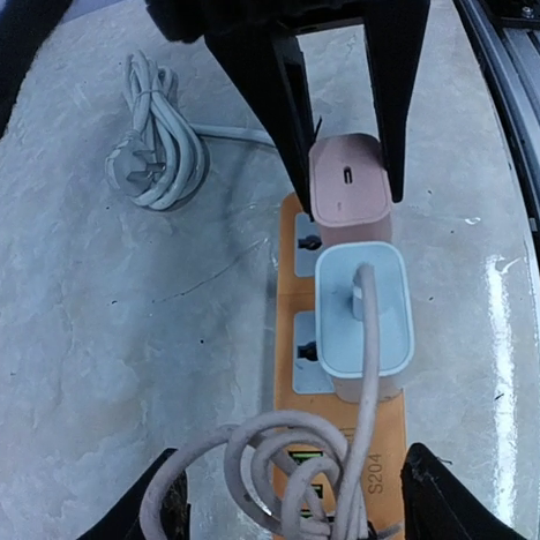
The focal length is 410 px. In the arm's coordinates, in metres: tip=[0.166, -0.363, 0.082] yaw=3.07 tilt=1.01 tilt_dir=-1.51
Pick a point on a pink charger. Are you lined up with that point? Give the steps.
Pink charger: pixel (350, 185)
Going straight down, the gripper lands at: (331, 472)
Offset right in the image ≈ 0.021 m
Offset up in the image ≈ 0.087 m
Image right, in the arm's axes = (cos(yaw), sin(yaw)) = (cos(3.07), sin(3.07)) = (-0.997, 0.072)
Image up, in the arm's axes = (-sin(yaw), cos(yaw)) = (-0.072, -0.997)
Move = offset right × image right + offset up × image up = 0.021 × (-0.997, 0.072) + 0.087 × (-0.072, -0.997) = (-0.027, -0.085) m
Target = tip + move = (0.166, -0.363) + (-0.027, -0.085) = (0.139, -0.448) m
Length of the move = √((-0.027)² + (-0.085)²) = 0.089 m
Lined up (within 0.02 m)? 0.089 ≥ 0.02, so no
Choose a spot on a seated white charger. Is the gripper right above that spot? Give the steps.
Seated white charger: pixel (339, 332)
Going straight down, the gripper lands at: (331, 472)
Offset right in the image ≈ 0.013 m
Offset up in the image ≈ 0.036 m
Image right, in the arm's axes = (cos(yaw), sin(yaw)) = (cos(3.07), sin(3.07)) = (-0.997, 0.072)
Image up, in the arm's axes = (-sin(yaw), cos(yaw)) = (-0.072, -0.997)
Move = offset right × image right + offset up × image up = 0.013 × (-0.997, 0.072) + 0.036 × (-0.072, -0.997) = (-0.016, -0.035) m
Target = tip + move = (0.166, -0.363) + (-0.016, -0.035) = (0.150, -0.398) m
Length of the move = √((-0.016)² + (-0.035)²) = 0.038 m
Lined up (within 0.02 m)? 0.038 ≥ 0.02, so no
